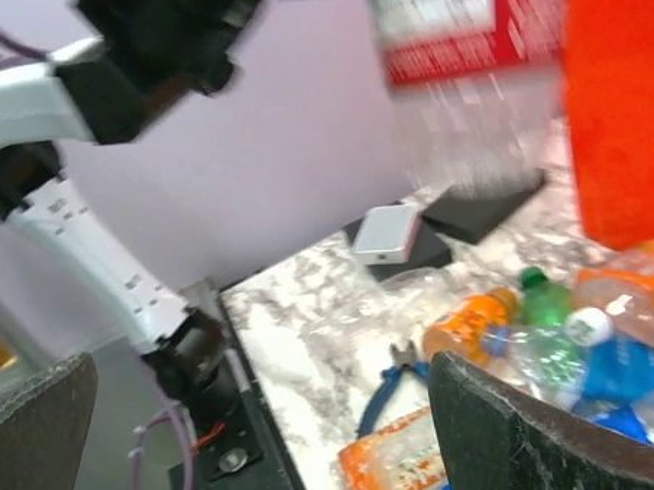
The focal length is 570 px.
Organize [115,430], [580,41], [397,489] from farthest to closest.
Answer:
[115,430] > [580,41] > [397,489]

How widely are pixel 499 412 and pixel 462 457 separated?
2.7 cm

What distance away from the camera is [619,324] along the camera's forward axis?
499 millimetres

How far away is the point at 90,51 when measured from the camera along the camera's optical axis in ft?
1.125

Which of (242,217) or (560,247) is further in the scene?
(242,217)

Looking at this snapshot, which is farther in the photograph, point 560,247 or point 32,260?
point 32,260

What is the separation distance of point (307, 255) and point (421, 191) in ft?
0.697

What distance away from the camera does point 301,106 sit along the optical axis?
85.3 cm

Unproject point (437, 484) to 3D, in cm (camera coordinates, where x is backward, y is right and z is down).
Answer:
(-48.9, 9.7, 21.0)

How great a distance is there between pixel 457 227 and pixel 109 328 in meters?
0.559

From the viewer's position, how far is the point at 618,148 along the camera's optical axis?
608mm

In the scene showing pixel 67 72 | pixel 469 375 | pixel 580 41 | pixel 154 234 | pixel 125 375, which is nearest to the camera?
pixel 469 375

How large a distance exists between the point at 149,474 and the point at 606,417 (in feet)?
1.574

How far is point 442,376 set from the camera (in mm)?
137

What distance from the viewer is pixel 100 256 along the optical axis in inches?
21.58

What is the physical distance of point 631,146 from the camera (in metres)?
0.594

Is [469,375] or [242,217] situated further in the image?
[242,217]

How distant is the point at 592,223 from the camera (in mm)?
701

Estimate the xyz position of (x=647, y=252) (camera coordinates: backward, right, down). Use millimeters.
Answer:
(-585, 317, 8)

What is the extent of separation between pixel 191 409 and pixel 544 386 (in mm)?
379

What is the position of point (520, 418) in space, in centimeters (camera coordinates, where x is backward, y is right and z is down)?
(-9.5, 3.2, 2.9)

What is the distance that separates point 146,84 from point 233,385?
0.438 m

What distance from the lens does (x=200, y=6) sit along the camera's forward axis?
0.923 feet
